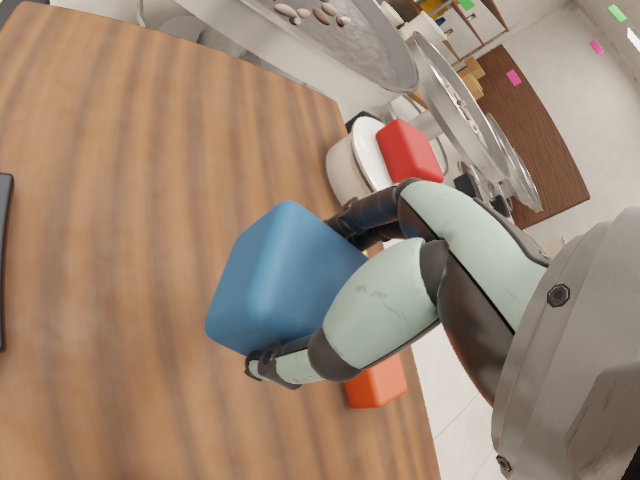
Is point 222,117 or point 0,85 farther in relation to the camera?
point 222,117

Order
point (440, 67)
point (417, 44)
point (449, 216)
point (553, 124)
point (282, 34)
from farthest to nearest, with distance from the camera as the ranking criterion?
point (553, 124), point (440, 67), point (417, 44), point (282, 34), point (449, 216)

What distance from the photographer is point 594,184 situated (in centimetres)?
573.3

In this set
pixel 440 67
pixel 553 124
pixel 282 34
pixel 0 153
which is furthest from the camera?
pixel 553 124

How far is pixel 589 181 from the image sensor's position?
5824 mm

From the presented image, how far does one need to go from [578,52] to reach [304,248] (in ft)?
32.793

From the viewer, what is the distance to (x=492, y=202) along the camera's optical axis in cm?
463.6

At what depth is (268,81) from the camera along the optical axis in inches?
17.96

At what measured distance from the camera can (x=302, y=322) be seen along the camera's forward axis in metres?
0.113

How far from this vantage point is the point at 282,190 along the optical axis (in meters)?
0.388

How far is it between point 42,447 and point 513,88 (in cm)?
826.4

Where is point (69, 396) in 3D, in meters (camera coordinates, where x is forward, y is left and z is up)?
(0.162, 0.173, -0.108)

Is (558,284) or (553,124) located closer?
(558,284)

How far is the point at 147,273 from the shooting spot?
9.49 inches

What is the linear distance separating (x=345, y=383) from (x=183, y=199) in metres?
0.252

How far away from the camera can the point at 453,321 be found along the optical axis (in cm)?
6.4

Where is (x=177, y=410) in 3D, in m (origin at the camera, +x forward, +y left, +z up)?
(0.213, 0.110, -0.132)

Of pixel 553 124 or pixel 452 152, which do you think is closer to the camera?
pixel 452 152

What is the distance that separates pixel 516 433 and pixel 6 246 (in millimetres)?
279

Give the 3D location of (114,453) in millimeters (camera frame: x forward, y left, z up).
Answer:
(166, 146, -151)

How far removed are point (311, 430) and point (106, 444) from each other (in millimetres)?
192

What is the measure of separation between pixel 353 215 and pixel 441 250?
0.239 ft

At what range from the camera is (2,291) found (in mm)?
142
